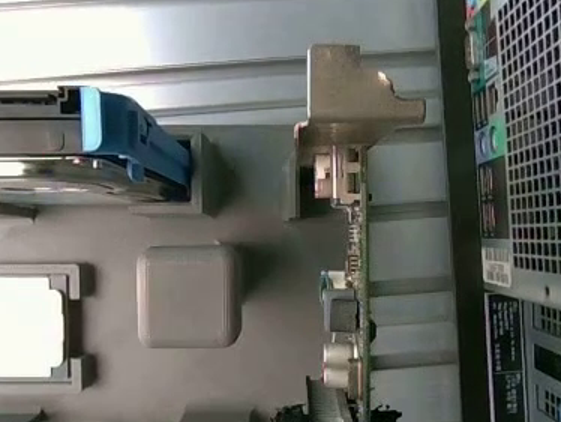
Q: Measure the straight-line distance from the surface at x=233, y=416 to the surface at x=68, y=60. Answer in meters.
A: I'd say 0.204 m.
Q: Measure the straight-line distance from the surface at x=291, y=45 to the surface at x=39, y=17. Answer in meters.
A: I'd say 0.133 m.
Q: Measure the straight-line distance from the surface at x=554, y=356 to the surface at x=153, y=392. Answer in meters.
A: I'd say 0.199 m.
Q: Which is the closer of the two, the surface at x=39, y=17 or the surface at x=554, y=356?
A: The surface at x=554, y=356, by the look of it.
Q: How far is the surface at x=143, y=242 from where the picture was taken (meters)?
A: It's about 0.310 m away.
